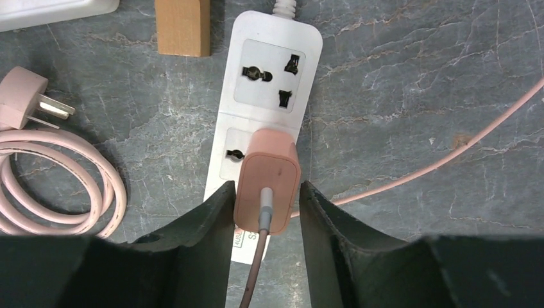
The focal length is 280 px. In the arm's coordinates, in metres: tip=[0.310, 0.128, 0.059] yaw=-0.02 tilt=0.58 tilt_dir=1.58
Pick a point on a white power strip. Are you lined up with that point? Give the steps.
White power strip: pixel (276, 44)
Going straight down, the gripper lands at: (267, 186)
Offset right in the image ≈ 0.005 m
Offset up in the image ≈ 0.073 m
Image right, in the arm's axes = (cos(yaw), sin(yaw)) = (cos(-0.02), sin(-0.02)) = (1.000, -0.020)
Image up, in the arm's axes = (-sin(yaw), cos(yaw)) = (0.020, 1.000)
Move = offset right · image right + offset up · image up = 0.005 · (1.000, -0.020) + 0.073 · (0.020, 1.000) = (0.006, 0.073) m
New position = tip + move = (0.310, 0.128) + (0.006, 0.073) = (0.316, 0.201) m
Distance to move = √(0.006² + 0.073²) = 0.073 m
Lined up (within 0.02 m)? 0.073 ≥ 0.02, so no
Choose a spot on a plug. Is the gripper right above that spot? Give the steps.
Plug: pixel (23, 85)
Going straight down, the gripper lands at: (267, 186)
Offset right in the image ≈ -0.143 m
Offset up in the image ≈ 0.052 m
Image right, in the arm's axes = (cos(yaw), sin(yaw)) = (cos(-0.02), sin(-0.02)) = (1.000, -0.020)
Image up, in the arm's axes = (-sin(yaw), cos(yaw)) = (0.020, 1.000)
Move = offset right · image right + offset up · image up = -0.143 · (1.000, -0.020) + 0.052 · (0.020, 1.000) = (-0.142, 0.055) m
New position = tip + move = (0.310, 0.128) + (-0.142, 0.055) = (0.168, 0.183) m
Distance to move = √((-0.142)² + 0.055²) = 0.152 m
Lined up (within 0.02 m)? 0.152 ≥ 0.02, so no
